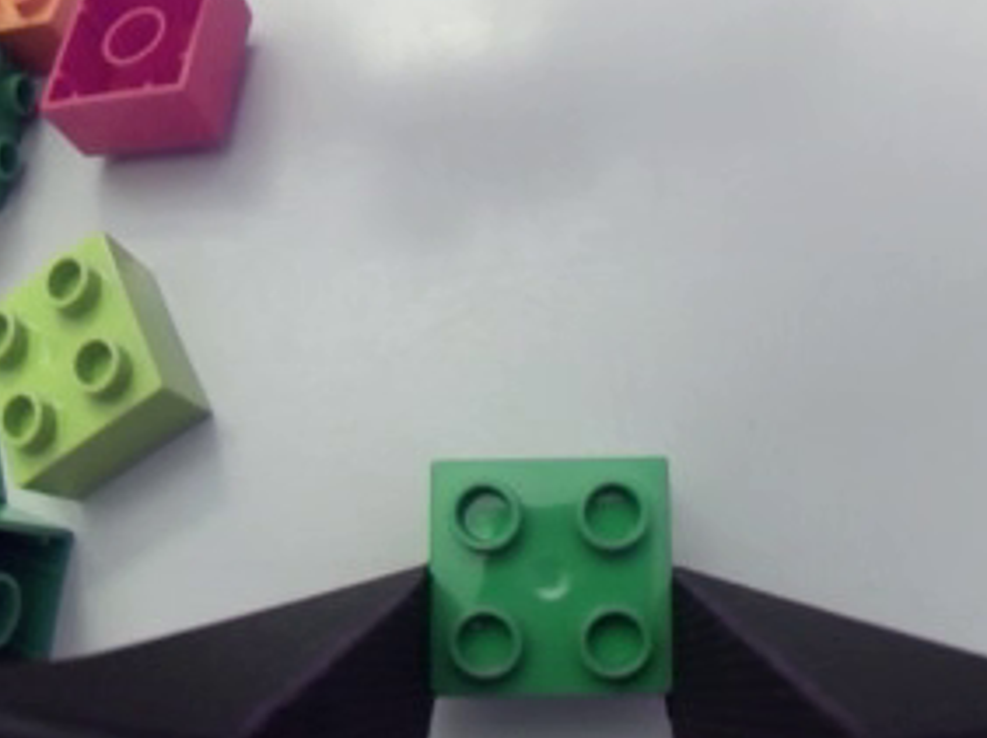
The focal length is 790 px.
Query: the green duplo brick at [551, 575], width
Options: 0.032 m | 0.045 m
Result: 0.032 m
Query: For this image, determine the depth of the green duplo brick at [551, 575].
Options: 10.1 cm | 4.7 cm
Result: 10.1 cm
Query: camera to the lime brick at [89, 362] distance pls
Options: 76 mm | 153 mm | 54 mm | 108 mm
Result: 108 mm
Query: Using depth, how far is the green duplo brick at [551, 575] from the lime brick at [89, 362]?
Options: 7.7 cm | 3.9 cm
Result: 7.7 cm
